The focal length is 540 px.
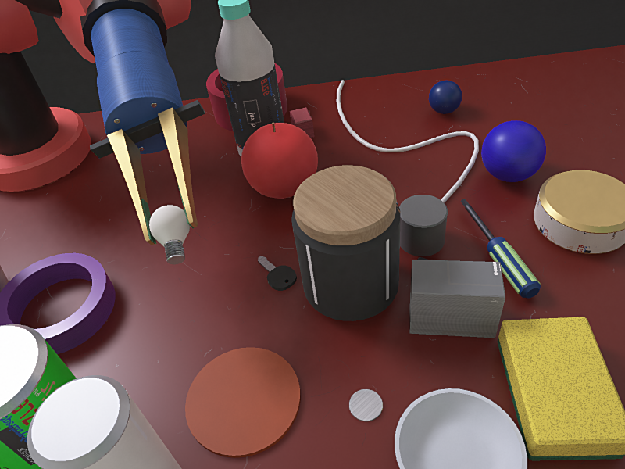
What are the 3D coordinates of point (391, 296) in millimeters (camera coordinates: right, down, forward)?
(68, 53, 459)

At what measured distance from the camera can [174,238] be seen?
0.402m

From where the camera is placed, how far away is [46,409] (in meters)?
0.282

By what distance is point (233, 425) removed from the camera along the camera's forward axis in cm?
40.3

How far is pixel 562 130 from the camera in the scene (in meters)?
0.617

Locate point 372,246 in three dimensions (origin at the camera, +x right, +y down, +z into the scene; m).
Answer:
(0.044, 0.009, 0.398)

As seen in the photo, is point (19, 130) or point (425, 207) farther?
point (19, 130)

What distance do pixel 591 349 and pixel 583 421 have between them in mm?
59

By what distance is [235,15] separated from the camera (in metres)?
0.524

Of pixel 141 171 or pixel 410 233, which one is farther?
pixel 410 233

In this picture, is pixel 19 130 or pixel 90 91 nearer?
pixel 19 130

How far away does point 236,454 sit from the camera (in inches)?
15.26

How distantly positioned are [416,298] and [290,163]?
0.648 feet

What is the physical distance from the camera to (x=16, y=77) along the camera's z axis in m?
0.588

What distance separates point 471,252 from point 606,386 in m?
0.169

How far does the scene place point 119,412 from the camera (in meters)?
0.277

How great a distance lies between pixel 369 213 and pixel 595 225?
0.707ft

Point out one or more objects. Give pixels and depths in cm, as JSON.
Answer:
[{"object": "sponge", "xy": [562, 390], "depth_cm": 37.1}, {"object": "can", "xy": [582, 211], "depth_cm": 47.8}, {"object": "coaster", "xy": [243, 402], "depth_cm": 41.6}, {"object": "screwdriver", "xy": [508, 259], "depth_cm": 46.9}]
